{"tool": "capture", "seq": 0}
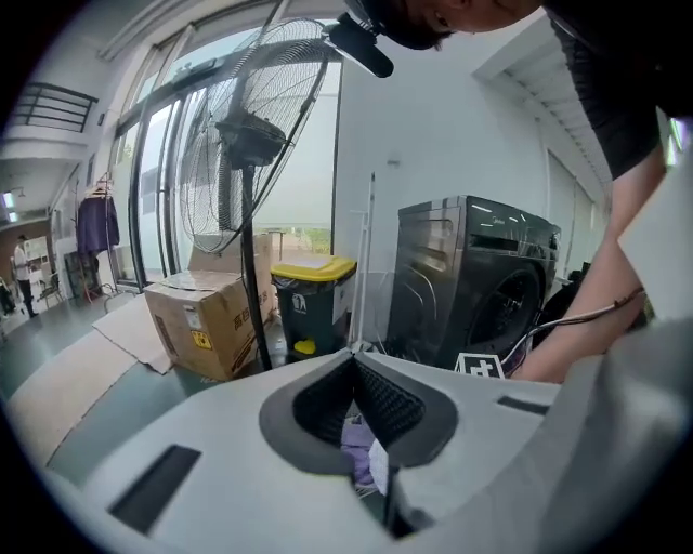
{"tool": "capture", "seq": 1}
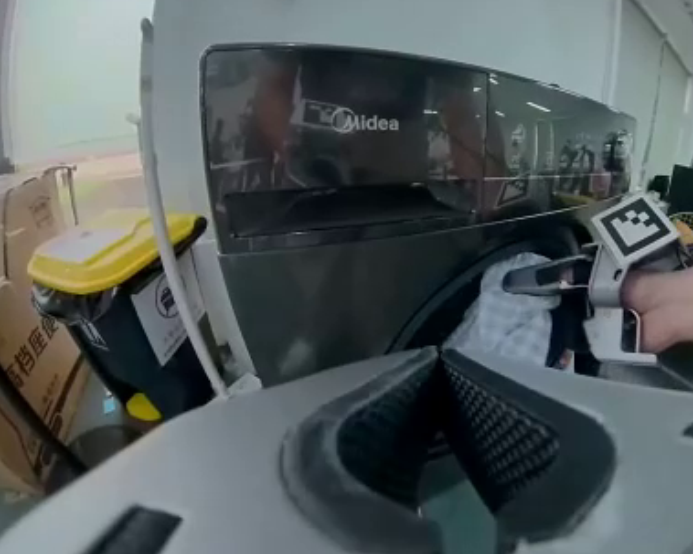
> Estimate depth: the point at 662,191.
1753 mm.
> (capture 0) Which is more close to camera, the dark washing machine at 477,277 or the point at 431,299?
The dark washing machine at 477,277.
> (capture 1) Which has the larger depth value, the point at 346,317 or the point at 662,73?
The point at 662,73.
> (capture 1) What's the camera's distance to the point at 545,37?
753 mm.
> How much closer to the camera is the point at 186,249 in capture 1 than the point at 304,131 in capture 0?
351 mm.
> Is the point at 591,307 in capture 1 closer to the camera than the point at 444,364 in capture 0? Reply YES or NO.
YES.
